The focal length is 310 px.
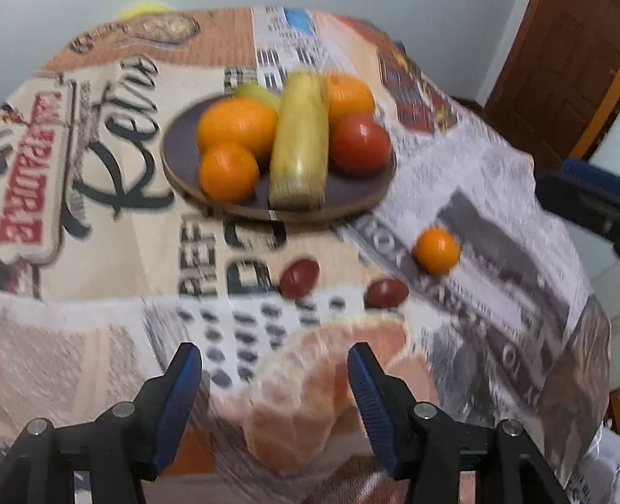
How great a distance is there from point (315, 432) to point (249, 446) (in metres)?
0.03

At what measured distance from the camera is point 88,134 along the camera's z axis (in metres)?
0.23

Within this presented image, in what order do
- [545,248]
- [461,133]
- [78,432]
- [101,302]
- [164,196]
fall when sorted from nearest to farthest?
1. [78,432]
2. [101,302]
3. [164,196]
4. [545,248]
5. [461,133]

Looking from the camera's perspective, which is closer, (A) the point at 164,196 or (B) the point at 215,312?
(B) the point at 215,312

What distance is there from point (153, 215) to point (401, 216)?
0.18 m

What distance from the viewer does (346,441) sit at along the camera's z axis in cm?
12.8

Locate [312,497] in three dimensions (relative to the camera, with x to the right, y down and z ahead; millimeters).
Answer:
(4, 109, 109)

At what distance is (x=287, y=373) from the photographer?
0.433 feet

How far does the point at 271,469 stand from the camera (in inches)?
4.58

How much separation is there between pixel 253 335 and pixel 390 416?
10.0 cm

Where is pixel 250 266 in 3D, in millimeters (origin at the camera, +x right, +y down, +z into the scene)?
(-36, 9, 187)

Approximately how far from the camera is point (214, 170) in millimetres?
174

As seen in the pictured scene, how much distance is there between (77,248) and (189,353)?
13.6cm

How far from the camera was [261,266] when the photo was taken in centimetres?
18.9

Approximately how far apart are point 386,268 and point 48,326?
21.7cm

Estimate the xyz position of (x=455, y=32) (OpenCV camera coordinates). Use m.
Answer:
(0.893, -1.288, 1.357)

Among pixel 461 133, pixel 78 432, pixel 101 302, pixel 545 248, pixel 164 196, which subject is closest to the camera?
pixel 78 432

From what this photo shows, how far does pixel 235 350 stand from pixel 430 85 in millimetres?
491

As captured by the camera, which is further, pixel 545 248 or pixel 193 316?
pixel 545 248

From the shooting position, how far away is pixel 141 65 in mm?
293

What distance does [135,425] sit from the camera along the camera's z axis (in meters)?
0.06

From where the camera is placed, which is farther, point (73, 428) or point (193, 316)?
point (193, 316)

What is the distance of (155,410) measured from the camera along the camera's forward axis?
7.0cm
